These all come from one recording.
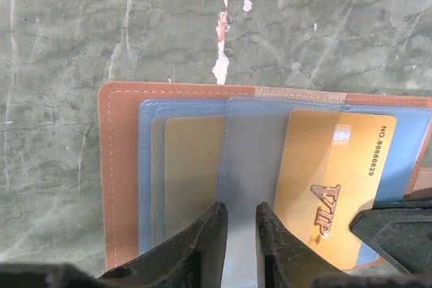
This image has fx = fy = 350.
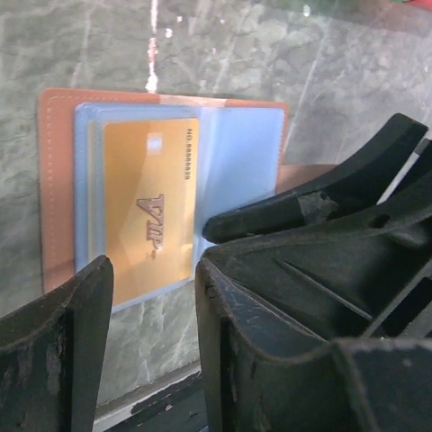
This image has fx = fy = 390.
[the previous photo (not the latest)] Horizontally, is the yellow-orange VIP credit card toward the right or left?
right
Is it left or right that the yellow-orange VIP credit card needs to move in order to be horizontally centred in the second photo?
right
